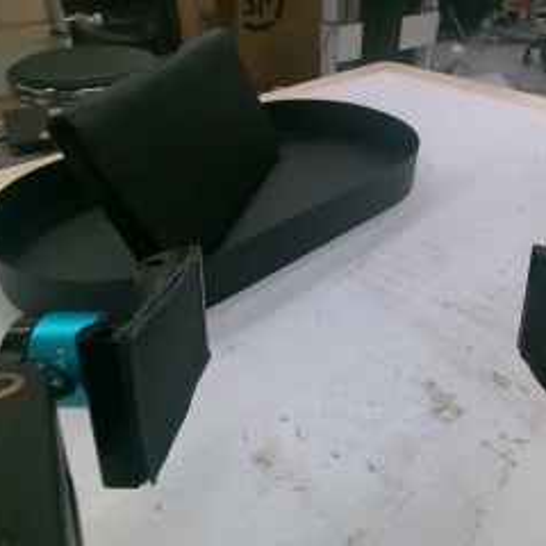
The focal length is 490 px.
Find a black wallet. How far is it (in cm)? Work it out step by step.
Position in the image: (169, 137)
Endpoints: (134, 77), (224, 234)
Span in the image = sqrt((224 - 134)^2 + (234 - 77)^2) = 181 px
True span: about 9.7 cm
Distance from the camera = focal length * true span / span in the image = 490 * 9.7 / 181 = 26.3 cm
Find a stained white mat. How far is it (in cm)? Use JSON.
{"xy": [408, 342], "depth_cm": 23.0}
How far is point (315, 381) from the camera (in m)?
0.209
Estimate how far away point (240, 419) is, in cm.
19.3
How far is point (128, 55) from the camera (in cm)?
110.4
